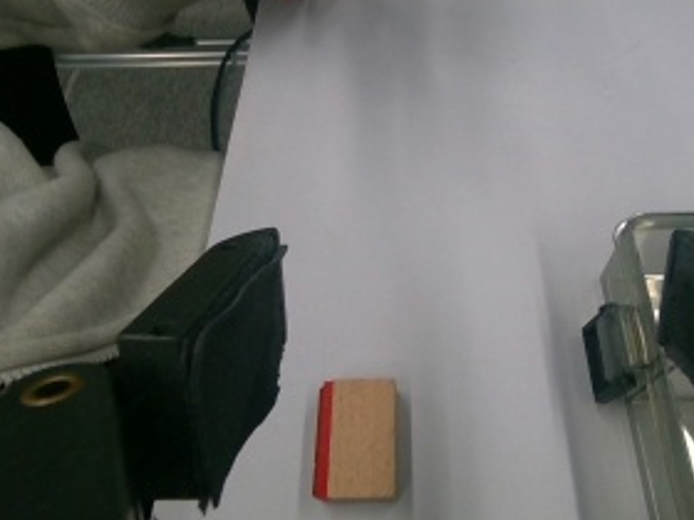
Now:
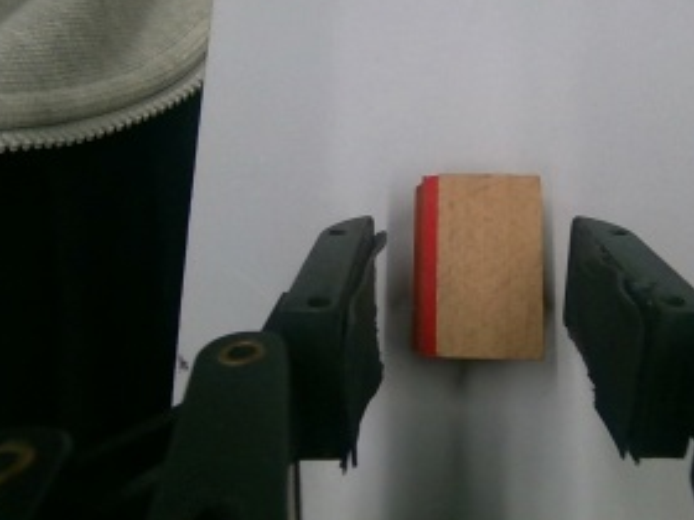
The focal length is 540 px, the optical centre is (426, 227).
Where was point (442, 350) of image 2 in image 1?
[331, 493]
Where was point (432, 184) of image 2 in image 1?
[329, 386]
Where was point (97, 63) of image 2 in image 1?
[114, 307]
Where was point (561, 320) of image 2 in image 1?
[416, 476]
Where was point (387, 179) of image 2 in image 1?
[306, 384]
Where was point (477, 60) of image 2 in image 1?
[365, 306]
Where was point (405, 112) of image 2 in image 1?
[319, 340]
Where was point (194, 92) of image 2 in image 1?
hidden
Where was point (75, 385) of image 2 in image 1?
out of view
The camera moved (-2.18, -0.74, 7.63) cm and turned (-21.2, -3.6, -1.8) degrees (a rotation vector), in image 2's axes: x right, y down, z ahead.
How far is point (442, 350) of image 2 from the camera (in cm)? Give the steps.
In image 1: (331, 493)
Lens distortion: small
With the camera's turn undone = (331, 493) rotated by (21.2, 3.6, 1.8) degrees = (369, 271)
Shift in y = 271 − 350 = -79 px
Pixels from centre = 271 − 227 = 44 px
Depth = (focal length × move down − pixels from centre × move ahead) / shift = (540 × (-0.74) − 44 × 7.63) / (-79) = (-399.6 − 335.72) / (-79) = -735.32 / (-79) = 9.3 cm
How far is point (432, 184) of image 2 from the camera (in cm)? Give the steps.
In image 1: (329, 386)
Lens distortion: small
With the camera's turn undone = (329, 386) rotated by (21.2, 3.6, 1.8) degrees = (365, 179)
Shift in x = 365 − 432 = -67 px
Pixels from centre = 365 − 426 = -61 px
Depth = (focal length × move right − pixels from centre × move ahead) / shift = (540 × (-2.18) − (-61) × 7.63) / (-67) = (-1177.2 − (-465.43)) / (-67) = -711.77 / (-67) = 10.6 cm
